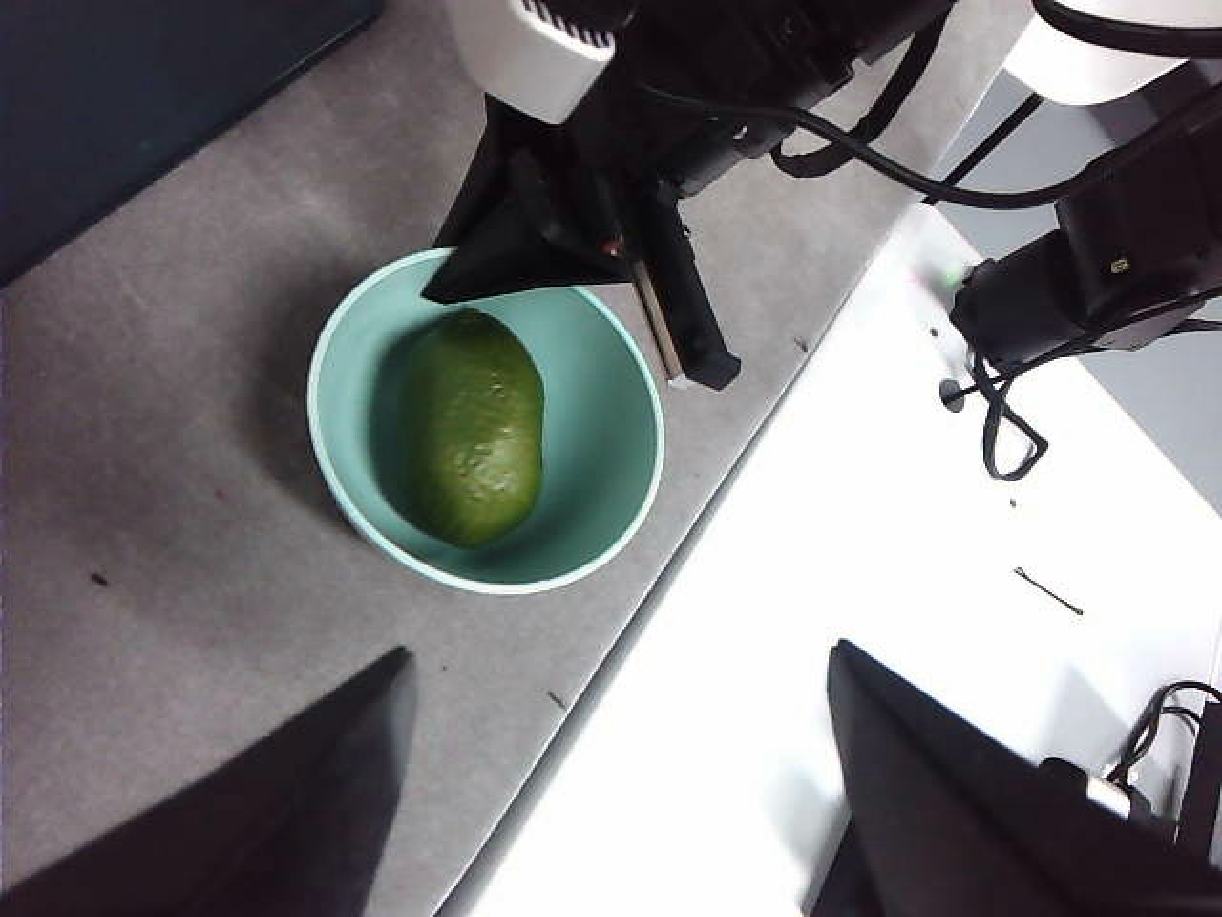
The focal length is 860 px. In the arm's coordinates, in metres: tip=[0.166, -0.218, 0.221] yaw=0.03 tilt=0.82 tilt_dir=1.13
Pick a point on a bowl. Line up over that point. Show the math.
Bowl: pixel (604, 447)
Going straight down, the gripper lands at: (367, 737)
Error right in the picture ≈ 0.070 m
Error up in the picture ≈ 0.103 m
Picture right, in the arm's axes = (cos(yaw), sin(yaw)) = (cos(0.03), sin(0.03)) = (1.000, 0.030)
Picture up, in the arm's axes = (-sin(yaw), cos(yaw)) = (-0.030, 1.000)
Move = error right * picture right + error up * picture up = 0.070 * (1.000, 0.030) + 0.103 * (-0.030, 1.000) = (0.067, 0.105) m
Target = tip + move = (0.166, -0.218) + (0.067, 0.105) = (0.233, -0.113) m
Distance to move = sqrt(0.067^2 + 0.105^2) = 0.125 m
Lined up to begin with (within 0.02 m)? 0.125 >= 0.02, so no
